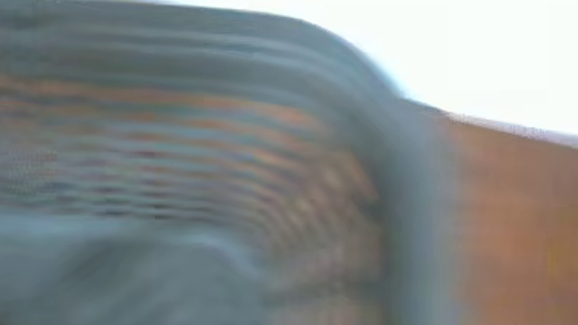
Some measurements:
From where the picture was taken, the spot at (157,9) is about 20.2 cm away.
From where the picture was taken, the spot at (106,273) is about 40.8 cm away.
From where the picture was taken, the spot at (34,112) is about 25.1 cm away.
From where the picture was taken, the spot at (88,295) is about 40.0 cm away.
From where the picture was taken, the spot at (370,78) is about 20.7 cm away.
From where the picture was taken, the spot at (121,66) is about 21.2 cm away.
